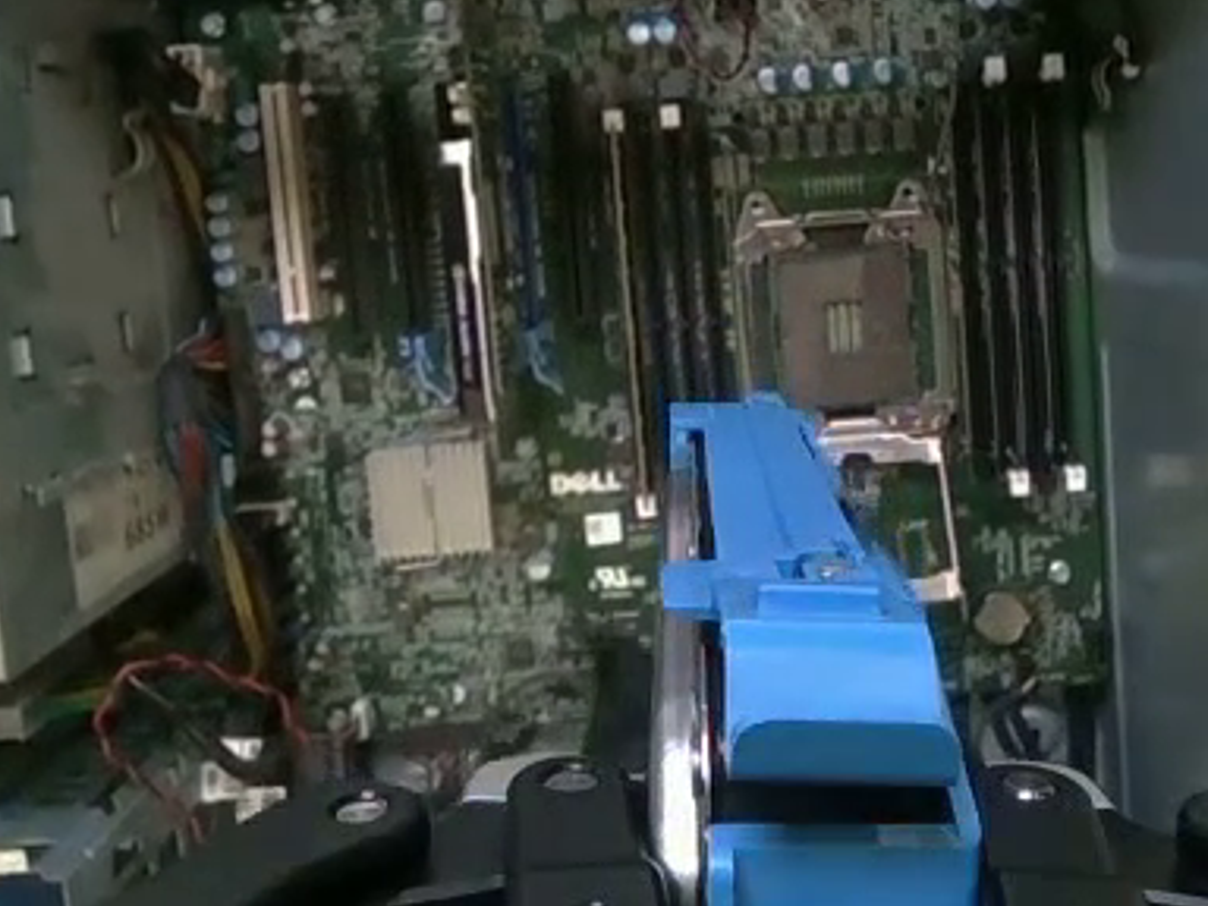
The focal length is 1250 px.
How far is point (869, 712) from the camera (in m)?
0.103
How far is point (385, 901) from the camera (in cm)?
10.3
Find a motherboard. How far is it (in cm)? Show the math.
Location: (542, 199)
Edge pixels: (239, 386), (1082, 259)
Size in pixels = sqrt((1082 - 239)^2 + (386 - 259)^2) = 853 px
True size ≈ 31.7 cm
Distance = focal length * true size / size in pixels = 1250 * 31.7 / 853 = 46.5 cm
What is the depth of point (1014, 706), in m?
0.493
